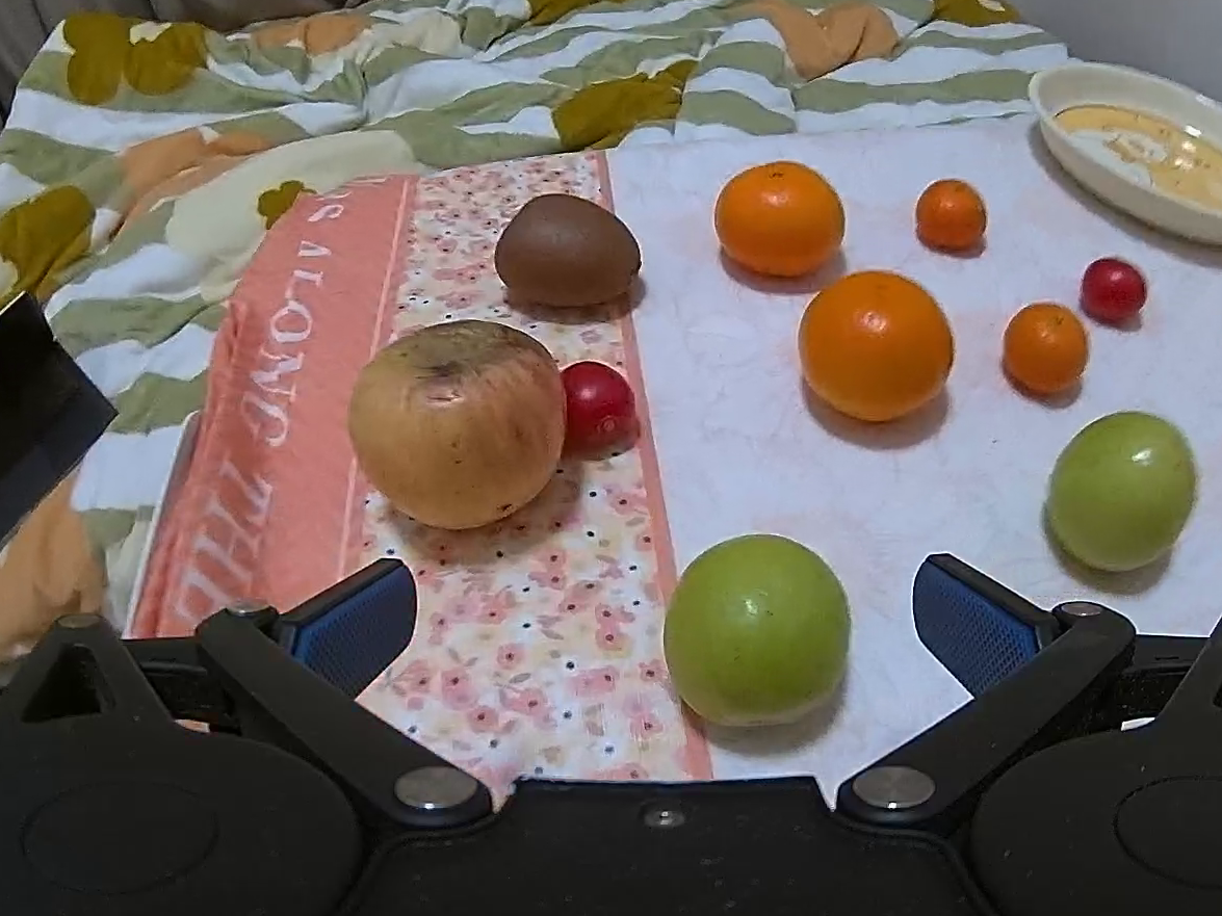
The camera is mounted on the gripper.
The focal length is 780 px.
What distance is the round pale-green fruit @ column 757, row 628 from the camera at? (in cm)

Somewhere near 18.5 cm.

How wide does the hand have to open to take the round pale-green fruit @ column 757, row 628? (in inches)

Around 1.9 in across.

